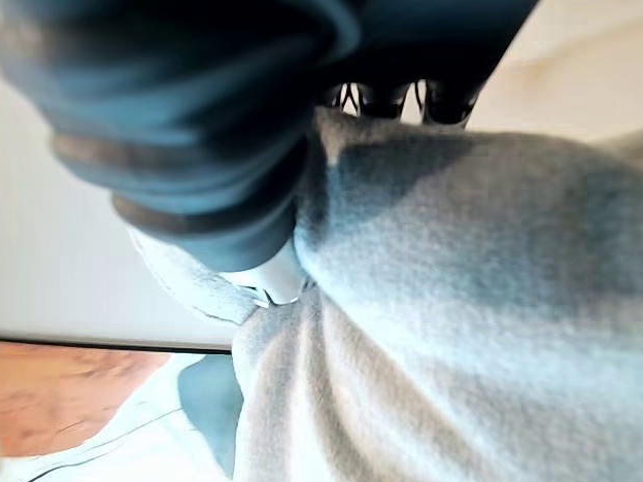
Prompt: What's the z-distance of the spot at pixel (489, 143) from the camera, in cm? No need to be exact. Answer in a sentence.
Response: From the viewpoint of this photo, the spot at pixel (489, 143) is 8 cm away.

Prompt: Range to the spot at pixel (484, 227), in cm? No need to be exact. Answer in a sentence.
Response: Looking through the camera, the spot at pixel (484, 227) is about 8 cm away.

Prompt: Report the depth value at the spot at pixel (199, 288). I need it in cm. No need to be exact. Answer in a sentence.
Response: The depth of the spot at pixel (199, 288) is 11 cm.

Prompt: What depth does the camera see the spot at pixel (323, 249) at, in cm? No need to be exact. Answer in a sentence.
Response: In this image, the depth of the spot at pixel (323, 249) is roughly 10 cm.

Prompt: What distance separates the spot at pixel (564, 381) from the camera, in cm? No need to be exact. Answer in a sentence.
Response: From the viewpoint of this photo, the spot at pixel (564, 381) is 8 cm away.

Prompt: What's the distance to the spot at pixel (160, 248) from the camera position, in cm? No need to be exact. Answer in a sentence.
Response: The range from the camera to the spot at pixel (160, 248) is 10 cm.

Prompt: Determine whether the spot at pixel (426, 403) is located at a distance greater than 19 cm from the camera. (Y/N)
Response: N

